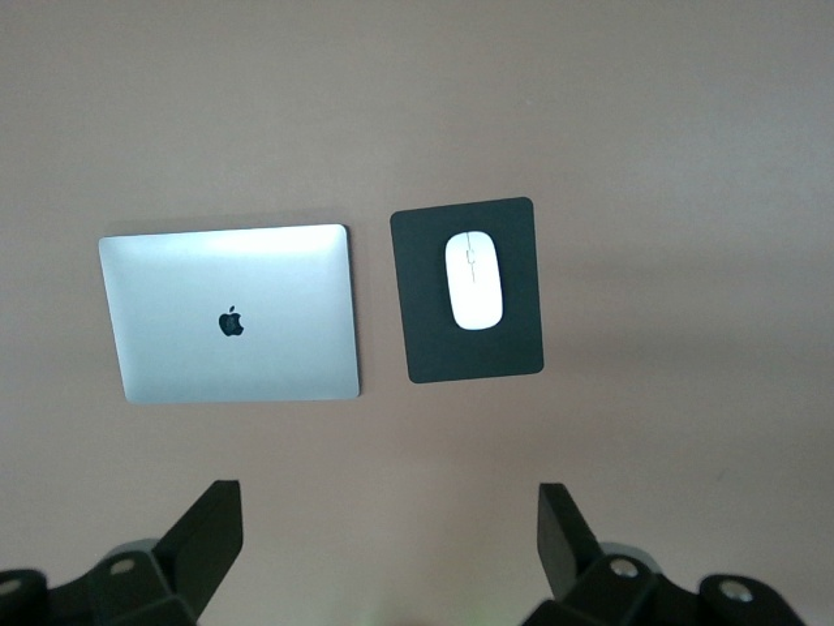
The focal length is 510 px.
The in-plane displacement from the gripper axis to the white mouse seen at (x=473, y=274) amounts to 7 centimetres right and 8 centimetres up.
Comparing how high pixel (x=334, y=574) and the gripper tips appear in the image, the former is lower.
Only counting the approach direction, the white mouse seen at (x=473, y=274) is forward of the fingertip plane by 42 centimetres.
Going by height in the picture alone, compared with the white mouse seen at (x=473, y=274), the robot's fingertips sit lower.
